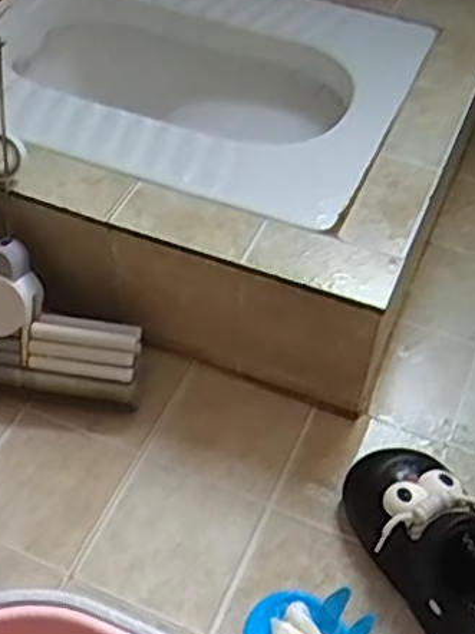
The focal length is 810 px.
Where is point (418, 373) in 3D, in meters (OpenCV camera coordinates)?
(0.215, 0.067, 0.964)

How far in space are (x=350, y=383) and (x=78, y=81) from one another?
0.645 meters

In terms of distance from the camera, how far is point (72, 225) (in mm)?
880

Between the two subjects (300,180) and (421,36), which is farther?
(421,36)

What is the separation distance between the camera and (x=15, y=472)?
0.876 m

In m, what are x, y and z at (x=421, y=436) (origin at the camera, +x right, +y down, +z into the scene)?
(0.206, 0.134, 0.909)

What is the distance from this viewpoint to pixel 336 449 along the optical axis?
888mm

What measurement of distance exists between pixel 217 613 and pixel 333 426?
0.803 feet

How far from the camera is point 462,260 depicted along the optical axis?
109.8cm

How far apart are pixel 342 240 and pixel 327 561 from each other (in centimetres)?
32.9

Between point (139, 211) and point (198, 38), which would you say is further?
point (198, 38)

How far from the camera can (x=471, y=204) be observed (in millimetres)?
1176

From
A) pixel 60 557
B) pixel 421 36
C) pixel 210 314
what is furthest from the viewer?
pixel 421 36

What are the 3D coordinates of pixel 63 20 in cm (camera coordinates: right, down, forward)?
(-25.2, -42.9, 118.3)

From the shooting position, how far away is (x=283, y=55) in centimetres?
112.9

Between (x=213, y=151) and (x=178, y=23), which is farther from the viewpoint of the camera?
(x=178, y=23)

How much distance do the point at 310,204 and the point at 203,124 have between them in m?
0.377

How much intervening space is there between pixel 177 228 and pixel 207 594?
36.8 cm

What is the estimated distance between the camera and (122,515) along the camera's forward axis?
2.757 ft

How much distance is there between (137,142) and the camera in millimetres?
964

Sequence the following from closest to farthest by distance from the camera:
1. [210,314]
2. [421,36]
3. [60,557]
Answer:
1. [60,557]
2. [210,314]
3. [421,36]

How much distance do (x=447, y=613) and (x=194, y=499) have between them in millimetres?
276

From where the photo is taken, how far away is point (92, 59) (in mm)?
1206
